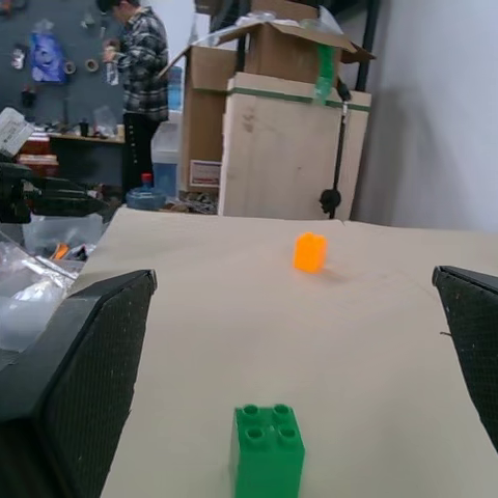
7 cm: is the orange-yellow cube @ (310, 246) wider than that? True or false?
False

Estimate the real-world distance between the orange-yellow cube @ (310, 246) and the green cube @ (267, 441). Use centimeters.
32.8 cm

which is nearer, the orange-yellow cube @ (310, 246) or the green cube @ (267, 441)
The green cube

